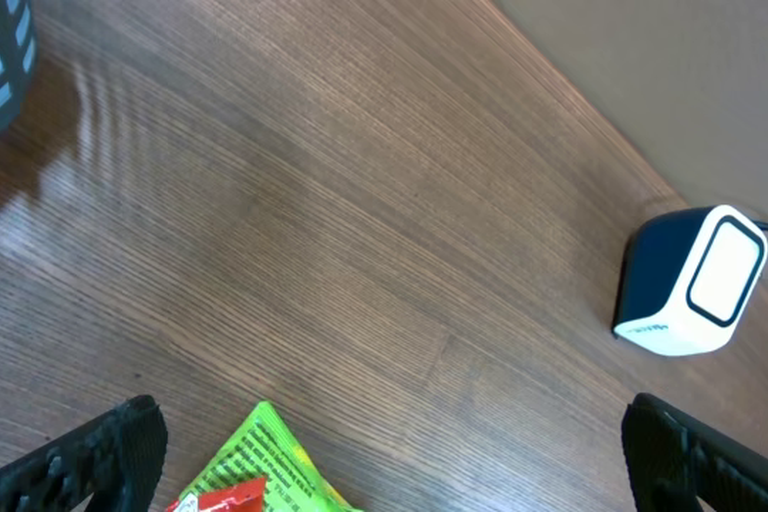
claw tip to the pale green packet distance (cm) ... 17
